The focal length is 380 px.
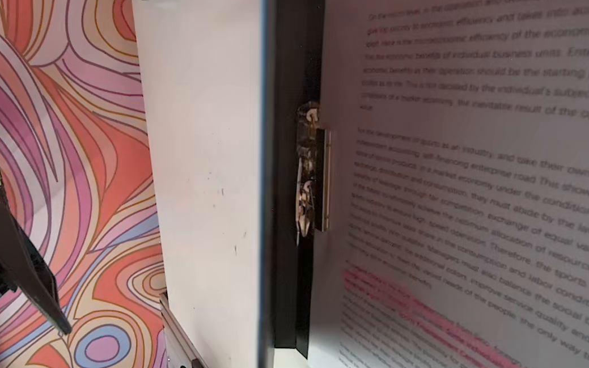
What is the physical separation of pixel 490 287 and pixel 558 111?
7.8 cm

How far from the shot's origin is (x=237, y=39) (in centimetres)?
36.0

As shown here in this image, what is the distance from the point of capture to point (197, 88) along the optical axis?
0.45 m

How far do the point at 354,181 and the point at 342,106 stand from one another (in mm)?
46

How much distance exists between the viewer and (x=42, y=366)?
0.68 meters

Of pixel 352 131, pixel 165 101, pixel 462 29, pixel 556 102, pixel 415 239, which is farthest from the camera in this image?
pixel 165 101

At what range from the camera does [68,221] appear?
2.179 ft

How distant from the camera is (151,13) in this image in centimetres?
55.2

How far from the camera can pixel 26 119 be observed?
59.7 cm

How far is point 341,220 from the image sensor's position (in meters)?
0.28

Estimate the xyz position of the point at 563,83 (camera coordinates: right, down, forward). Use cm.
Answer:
(9.6, -3.4, 17.6)

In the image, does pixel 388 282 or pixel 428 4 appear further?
pixel 388 282

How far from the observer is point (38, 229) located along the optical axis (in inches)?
25.02

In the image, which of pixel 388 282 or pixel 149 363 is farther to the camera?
pixel 149 363

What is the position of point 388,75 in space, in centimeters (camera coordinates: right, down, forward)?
(4.8, -5.6, 23.6)

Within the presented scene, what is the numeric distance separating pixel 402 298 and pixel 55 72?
0.66 m

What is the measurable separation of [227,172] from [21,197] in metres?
0.47

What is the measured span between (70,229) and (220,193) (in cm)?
42.2

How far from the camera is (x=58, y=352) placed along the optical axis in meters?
0.69

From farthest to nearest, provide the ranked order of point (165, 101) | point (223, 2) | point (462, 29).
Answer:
point (165, 101) > point (223, 2) > point (462, 29)

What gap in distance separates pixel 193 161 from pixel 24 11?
1.346 ft

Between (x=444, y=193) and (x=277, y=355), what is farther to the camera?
(x=277, y=355)

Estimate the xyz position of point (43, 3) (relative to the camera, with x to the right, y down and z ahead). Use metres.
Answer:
(-0.430, -0.296, 0.586)
